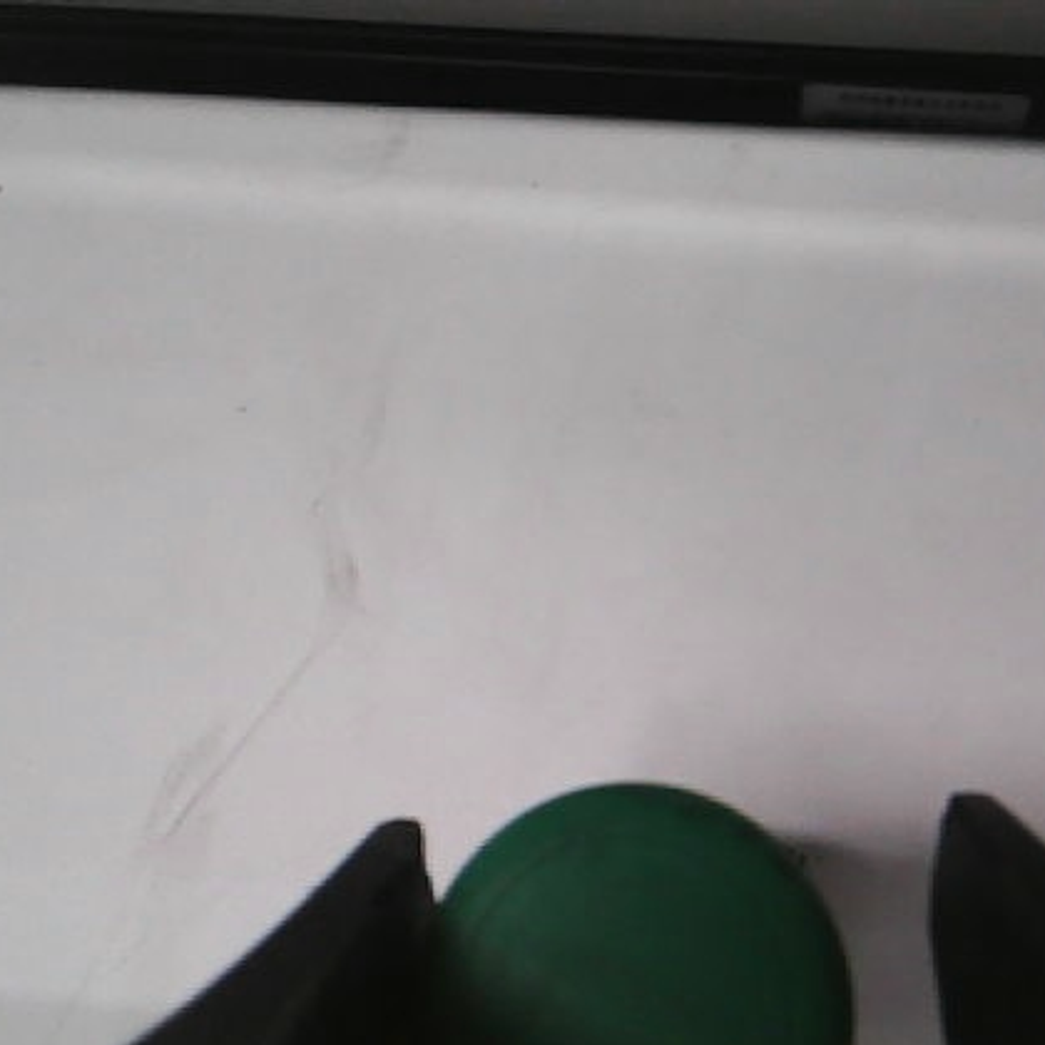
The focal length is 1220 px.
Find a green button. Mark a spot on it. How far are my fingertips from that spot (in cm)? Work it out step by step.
Where the fingertips would meet: pixel (707, 904), depth ≈ 11.7 cm
Green button: pixel (643, 981), depth ≈ 10.5 cm
Ahead = object depth - fingertip depth = 10.5 - 11.7 = -1.2 cm
Right of the fingertips ≈ -0.6 cm
Down from the fingertips ≈ 0.3 cm
Straight-line distance = √(ahead² + right² + down²) = √((-1.2)² + (-0.6)² + 0.3²) = 1.4 cm
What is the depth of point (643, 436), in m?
0.20
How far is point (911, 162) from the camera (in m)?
0.21
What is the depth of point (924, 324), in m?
0.20
